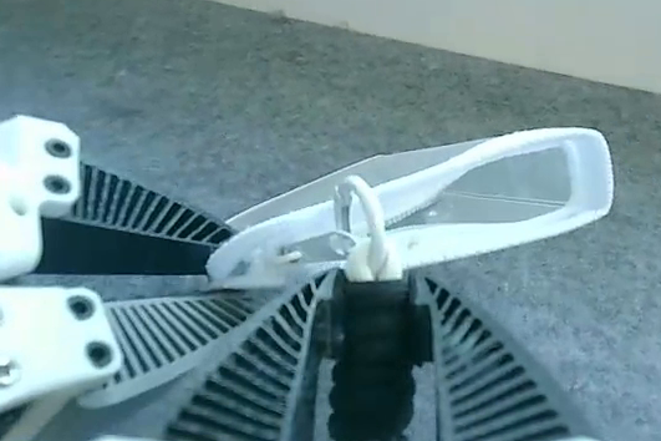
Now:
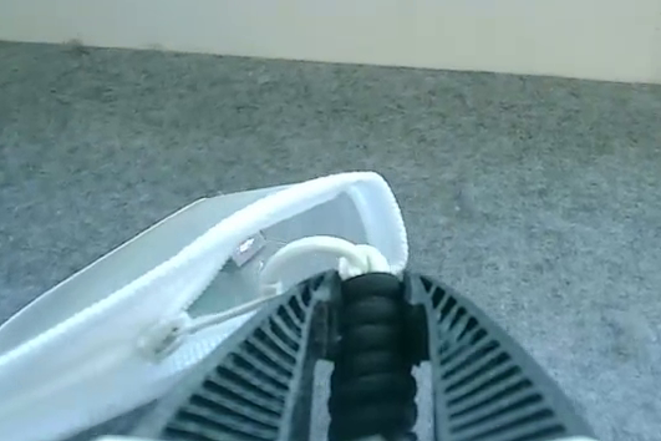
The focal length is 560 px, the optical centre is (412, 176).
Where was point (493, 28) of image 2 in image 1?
[659, 47]
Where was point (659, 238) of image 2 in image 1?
out of view
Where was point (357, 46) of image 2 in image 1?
[521, 48]
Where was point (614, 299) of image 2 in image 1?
out of view
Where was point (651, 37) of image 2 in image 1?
out of view
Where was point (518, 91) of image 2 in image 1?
out of view
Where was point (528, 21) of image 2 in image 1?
out of view
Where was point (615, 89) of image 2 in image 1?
out of view
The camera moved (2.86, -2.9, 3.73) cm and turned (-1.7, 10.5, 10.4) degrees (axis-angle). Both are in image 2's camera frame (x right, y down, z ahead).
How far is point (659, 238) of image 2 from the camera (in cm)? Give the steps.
Same point in image 1: out of view, so can't triangulate
Depth ≈ 36.7 cm
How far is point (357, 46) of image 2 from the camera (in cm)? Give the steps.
Same point in image 1: (521, 48)
Lens distortion: small
With the camera's turn undone = (521, 48) rotated by (1.7, -10.5, -10.4) degrees = (392, 24)
Parallax in x = 392 − 357 = 35 px
Pixels from centre = 392 − 412 = -20 px
Depth = (focal length × move right − pixels from centre × move ahead) ÷ parallax = (560 × 2.86 − (-20) × 3.73) ÷ 35 = (1601.6 − (-74.6)) ÷ 35 = 1676.2 ÷ 35 = 47.9 cm
